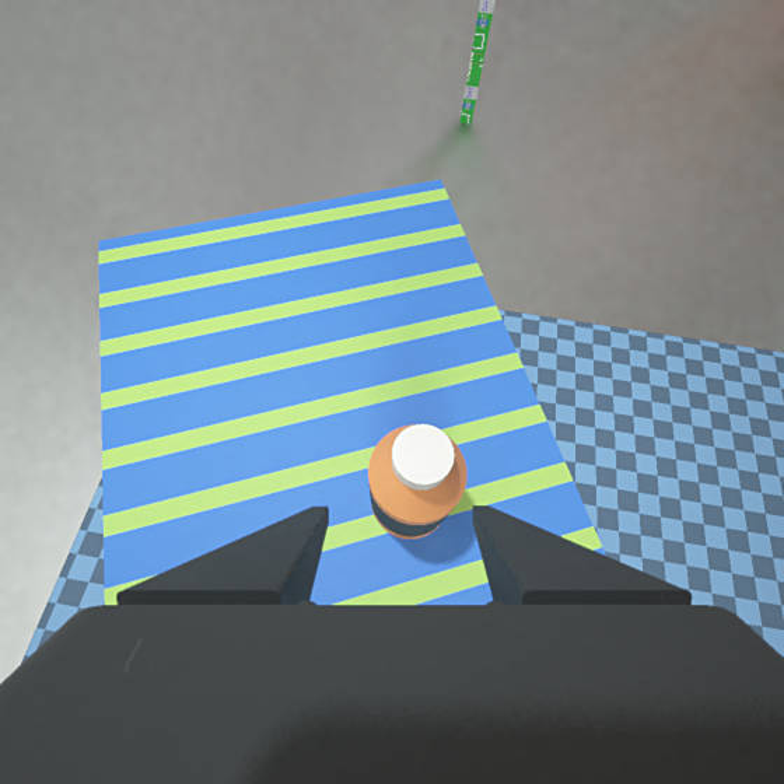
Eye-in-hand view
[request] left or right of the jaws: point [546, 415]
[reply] right
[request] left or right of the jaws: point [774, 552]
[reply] right
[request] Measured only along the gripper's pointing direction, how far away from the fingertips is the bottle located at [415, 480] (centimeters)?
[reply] 6.7 centimeters
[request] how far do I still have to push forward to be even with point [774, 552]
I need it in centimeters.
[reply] 15.7 centimeters
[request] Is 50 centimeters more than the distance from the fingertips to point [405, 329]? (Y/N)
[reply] Y
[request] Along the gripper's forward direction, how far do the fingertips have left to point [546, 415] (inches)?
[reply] 8.3 inches
